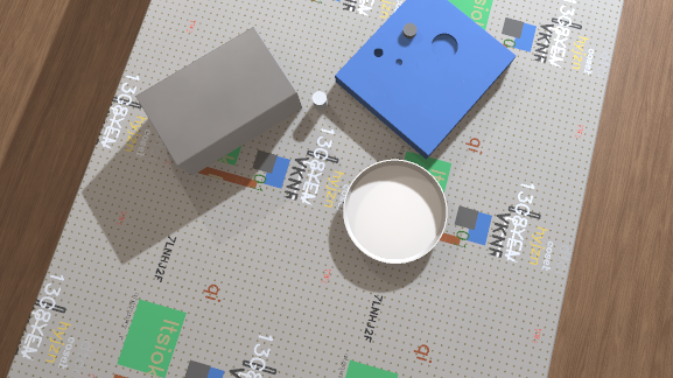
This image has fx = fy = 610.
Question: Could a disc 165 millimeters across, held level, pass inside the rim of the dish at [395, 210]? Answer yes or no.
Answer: no

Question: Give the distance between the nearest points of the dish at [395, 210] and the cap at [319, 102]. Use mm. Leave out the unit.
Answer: 86

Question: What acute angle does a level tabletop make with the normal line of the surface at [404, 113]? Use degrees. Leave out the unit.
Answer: 90

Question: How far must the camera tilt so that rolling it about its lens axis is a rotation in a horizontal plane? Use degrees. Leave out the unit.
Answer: 8

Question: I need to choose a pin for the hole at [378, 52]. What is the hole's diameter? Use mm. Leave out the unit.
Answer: 11

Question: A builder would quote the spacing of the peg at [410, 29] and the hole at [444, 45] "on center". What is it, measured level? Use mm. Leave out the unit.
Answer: 44

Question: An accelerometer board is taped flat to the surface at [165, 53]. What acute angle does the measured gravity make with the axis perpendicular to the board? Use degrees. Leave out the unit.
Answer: 0

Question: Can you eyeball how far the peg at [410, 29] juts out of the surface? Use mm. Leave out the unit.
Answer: 8

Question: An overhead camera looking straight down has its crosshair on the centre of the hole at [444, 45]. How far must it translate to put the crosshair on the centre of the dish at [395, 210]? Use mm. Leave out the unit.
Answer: 198

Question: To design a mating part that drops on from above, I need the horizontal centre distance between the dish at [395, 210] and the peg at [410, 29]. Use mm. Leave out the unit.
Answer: 207

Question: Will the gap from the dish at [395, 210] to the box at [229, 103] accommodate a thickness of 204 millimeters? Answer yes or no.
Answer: no

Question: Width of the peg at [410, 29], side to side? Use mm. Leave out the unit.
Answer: 16

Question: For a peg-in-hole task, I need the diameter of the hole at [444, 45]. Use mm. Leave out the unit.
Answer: 31

